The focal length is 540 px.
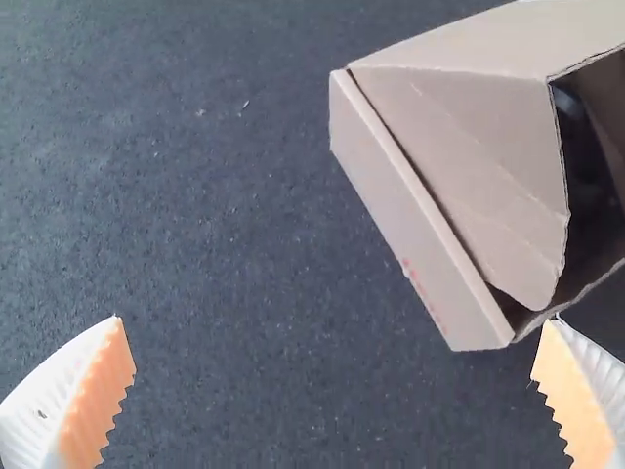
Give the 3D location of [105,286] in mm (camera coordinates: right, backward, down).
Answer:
(-129, -276, 24)

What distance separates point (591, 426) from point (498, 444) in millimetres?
191

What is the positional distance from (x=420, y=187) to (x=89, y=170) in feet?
0.665

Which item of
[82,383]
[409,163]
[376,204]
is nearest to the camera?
[82,383]

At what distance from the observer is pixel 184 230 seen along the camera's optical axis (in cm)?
28.4

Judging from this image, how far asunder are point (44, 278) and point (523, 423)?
288 millimetres

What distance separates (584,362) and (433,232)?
0.327 ft

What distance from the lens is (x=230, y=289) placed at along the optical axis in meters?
0.279

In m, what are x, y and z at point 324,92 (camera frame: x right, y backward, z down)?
(-0.007, -0.303, -0.088)

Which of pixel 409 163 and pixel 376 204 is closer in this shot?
pixel 409 163

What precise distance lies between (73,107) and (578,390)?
320mm

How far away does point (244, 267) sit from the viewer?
0.281 meters

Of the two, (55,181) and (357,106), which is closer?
(357,106)

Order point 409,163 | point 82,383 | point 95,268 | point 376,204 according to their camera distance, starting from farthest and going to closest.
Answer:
1. point 95,268
2. point 376,204
3. point 409,163
4. point 82,383

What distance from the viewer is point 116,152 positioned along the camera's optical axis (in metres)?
0.293

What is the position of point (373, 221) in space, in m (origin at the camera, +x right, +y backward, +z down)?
(0.020, -0.288, -0.012)

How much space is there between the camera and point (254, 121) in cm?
29.8

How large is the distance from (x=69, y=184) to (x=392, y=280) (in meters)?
0.199

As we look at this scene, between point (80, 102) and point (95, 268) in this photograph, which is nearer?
point (95, 268)

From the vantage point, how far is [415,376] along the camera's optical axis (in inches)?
10.70

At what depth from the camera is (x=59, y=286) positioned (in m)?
0.275

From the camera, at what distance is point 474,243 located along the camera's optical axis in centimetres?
18.6

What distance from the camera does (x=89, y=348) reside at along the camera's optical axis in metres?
0.108
